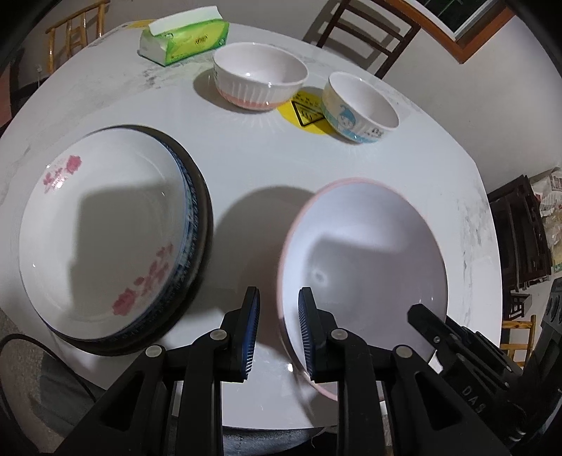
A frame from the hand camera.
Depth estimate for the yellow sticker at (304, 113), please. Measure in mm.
260mm
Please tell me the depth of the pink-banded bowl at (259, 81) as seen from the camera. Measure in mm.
169mm
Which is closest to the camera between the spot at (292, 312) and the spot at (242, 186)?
The spot at (292, 312)
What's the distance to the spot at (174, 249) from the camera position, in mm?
132mm
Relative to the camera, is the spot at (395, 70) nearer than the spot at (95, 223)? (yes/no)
No
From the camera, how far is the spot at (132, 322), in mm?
106mm
